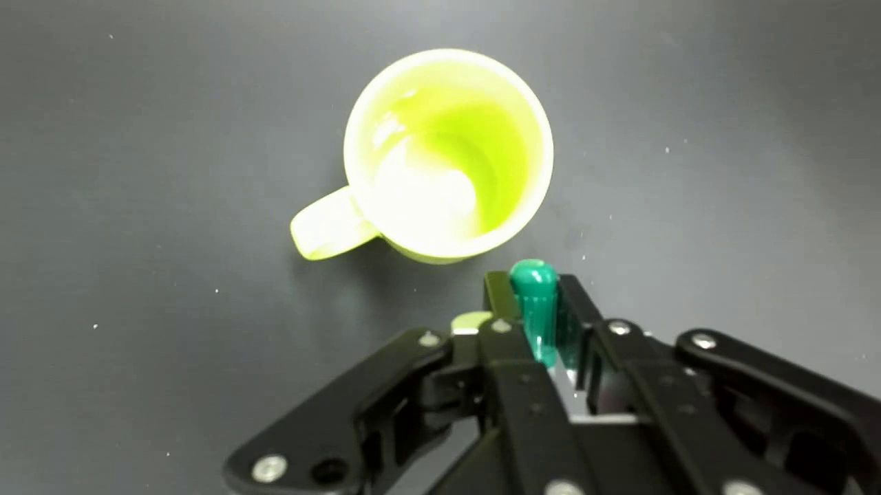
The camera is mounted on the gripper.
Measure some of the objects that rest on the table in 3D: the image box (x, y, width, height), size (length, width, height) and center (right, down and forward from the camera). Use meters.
1. yellow mug: [290, 49, 263, 215]; [0.108, 0.084, 0.097]; [-0.006, -0.026, 0.254] m

